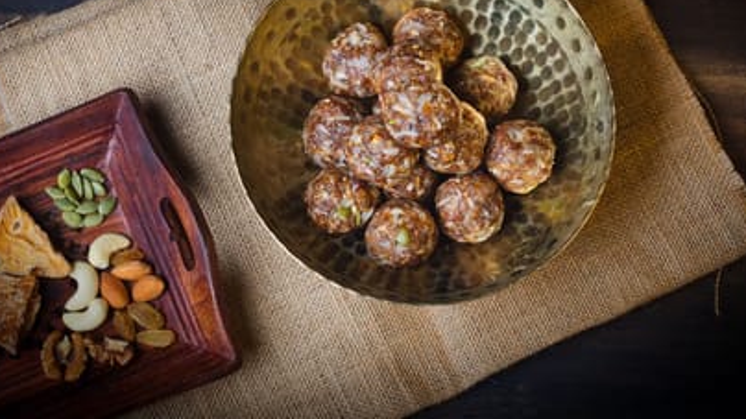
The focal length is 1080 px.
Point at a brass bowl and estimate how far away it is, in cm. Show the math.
Position in the image: (490, 28)
Opposite edges: (235, 80), (612, 131)
Span in pixels = sqrt((612 - 235)^2 + (131 - 80)^2) = 380 px
Actual span ≈ 22.3 cm
Depth = focal length * actual span / span in pixels = 1080 * 22.3 / 380 = 63.4 cm
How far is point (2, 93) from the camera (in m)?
0.701
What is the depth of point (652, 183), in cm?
69.5
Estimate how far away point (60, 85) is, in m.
0.701
